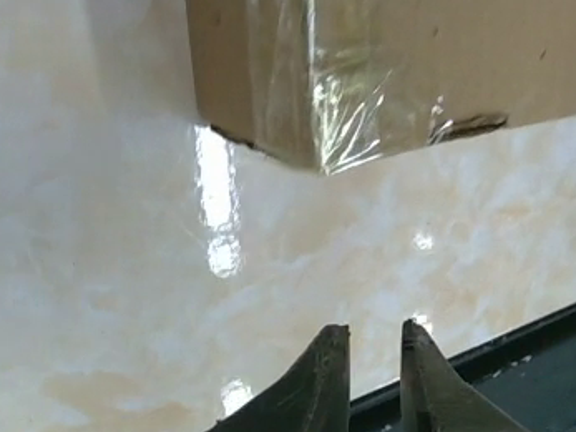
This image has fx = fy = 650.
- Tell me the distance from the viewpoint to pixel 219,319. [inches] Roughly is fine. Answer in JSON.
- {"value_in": 9}
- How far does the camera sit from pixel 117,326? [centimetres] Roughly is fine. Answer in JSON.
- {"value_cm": 21}
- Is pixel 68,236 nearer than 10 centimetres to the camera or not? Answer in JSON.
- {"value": false}
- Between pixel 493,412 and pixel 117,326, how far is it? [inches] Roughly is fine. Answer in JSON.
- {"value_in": 6}
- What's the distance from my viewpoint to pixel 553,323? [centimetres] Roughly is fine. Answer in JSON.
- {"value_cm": 34}
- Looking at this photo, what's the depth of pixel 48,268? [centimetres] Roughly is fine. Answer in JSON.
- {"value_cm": 19}
